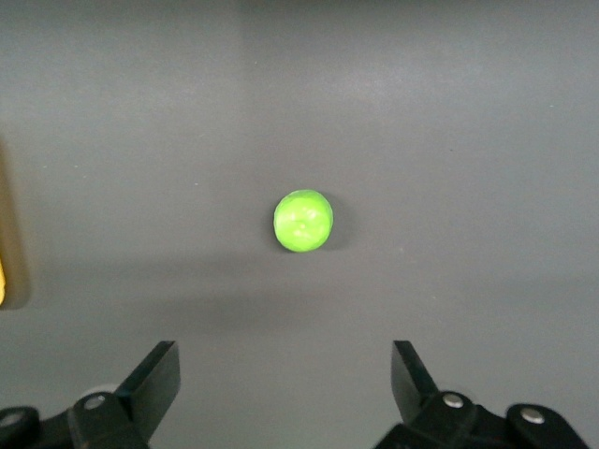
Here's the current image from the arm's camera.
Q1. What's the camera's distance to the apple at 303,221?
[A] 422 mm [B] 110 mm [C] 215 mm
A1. [A] 422 mm

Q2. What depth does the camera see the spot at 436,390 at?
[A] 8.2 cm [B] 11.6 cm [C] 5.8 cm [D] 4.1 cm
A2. [B] 11.6 cm

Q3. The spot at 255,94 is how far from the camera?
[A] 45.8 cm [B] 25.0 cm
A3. [A] 45.8 cm

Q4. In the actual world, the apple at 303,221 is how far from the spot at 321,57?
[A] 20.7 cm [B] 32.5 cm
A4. [A] 20.7 cm

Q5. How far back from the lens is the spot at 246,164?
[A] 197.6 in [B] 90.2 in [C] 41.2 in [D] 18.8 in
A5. [D] 18.8 in

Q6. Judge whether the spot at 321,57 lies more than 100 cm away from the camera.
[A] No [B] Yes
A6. [A] No

